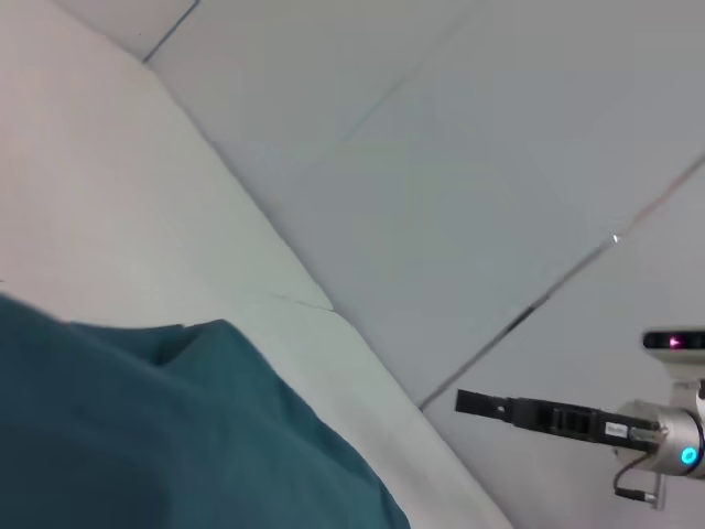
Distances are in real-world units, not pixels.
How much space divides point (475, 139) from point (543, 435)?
15.20 inches

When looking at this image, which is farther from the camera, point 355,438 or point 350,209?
point 350,209

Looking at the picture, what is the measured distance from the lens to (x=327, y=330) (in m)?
0.834

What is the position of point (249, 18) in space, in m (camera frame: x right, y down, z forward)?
(-0.152, -0.399, 1.075)

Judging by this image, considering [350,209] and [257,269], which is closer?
[257,269]

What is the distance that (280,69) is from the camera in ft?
3.410

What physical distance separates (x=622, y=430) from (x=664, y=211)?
0.367 meters

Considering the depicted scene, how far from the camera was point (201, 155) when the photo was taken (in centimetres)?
98.3

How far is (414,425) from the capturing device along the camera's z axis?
811mm

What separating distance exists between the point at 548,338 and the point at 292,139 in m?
0.475

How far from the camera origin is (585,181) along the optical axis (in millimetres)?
820

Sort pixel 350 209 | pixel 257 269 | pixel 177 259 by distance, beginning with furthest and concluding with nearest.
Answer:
pixel 350 209
pixel 257 269
pixel 177 259

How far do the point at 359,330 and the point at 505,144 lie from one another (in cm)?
31.5

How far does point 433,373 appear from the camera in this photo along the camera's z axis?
87.9 centimetres

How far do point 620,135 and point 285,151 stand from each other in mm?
471

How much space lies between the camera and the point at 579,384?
0.797 metres

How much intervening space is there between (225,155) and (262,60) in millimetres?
160

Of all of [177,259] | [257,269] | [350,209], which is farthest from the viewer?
[350,209]

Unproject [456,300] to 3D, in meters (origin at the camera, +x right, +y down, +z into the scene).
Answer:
(0.146, 0.041, 0.878)

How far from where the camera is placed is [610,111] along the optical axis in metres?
0.815

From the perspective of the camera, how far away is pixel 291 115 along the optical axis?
1.023 meters

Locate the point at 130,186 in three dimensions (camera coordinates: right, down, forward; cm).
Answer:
(-21.5, -8.2, 67.6)
